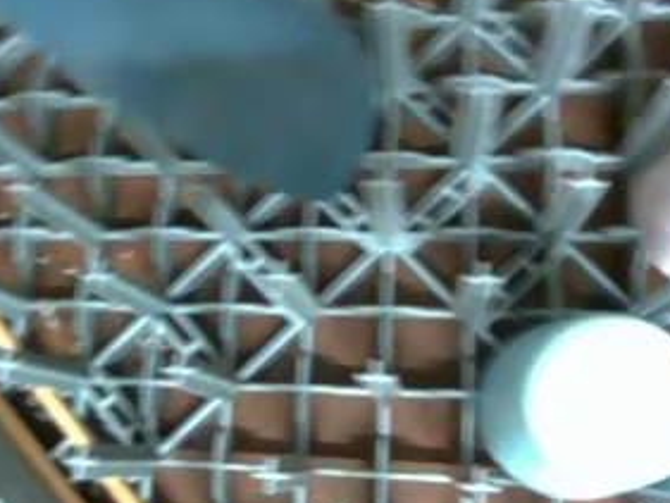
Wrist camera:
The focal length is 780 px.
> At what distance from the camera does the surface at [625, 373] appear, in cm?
about 25.8 cm
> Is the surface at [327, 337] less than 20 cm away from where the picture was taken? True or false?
false
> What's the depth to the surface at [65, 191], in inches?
about 16.0 in
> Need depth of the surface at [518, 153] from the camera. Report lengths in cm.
about 37.7 cm
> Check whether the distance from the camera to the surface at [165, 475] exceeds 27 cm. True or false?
true
